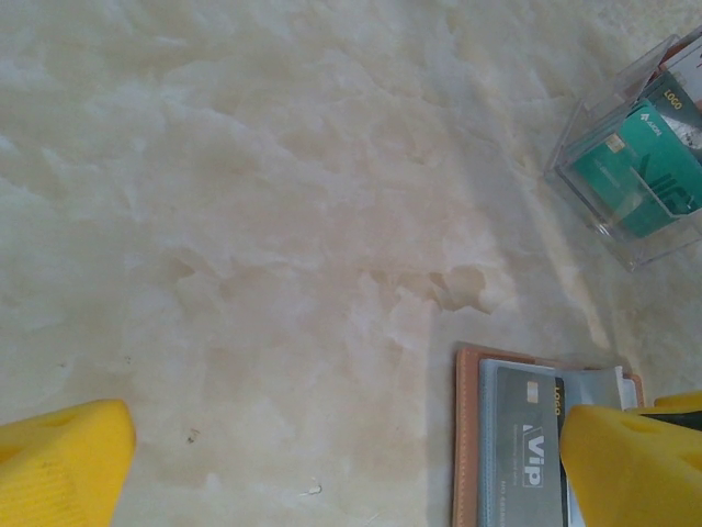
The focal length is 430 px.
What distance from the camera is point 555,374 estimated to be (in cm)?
24.9

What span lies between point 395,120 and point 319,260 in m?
0.100

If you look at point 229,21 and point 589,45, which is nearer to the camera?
point 229,21

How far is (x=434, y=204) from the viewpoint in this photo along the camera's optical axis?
0.248m

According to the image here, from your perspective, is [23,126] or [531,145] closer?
[23,126]

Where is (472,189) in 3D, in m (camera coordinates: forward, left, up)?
(0.263, -0.078, 0.047)

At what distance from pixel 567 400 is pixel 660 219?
0.511 feet

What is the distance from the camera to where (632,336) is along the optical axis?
0.989 feet

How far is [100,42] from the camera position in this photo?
0.184 metres

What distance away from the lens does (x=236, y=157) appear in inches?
7.89

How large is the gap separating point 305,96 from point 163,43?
0.070m

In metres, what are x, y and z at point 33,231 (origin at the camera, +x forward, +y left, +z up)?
(0.159, 0.115, 0.013)

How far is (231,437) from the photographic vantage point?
0.173m

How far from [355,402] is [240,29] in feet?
0.631

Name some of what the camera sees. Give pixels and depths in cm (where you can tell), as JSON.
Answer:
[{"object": "grey card", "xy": [527, 439], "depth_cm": 22.6}, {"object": "clear plastic box", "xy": [588, 187]}]

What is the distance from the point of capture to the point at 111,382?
6.26 inches

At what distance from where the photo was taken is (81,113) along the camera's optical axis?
175 millimetres
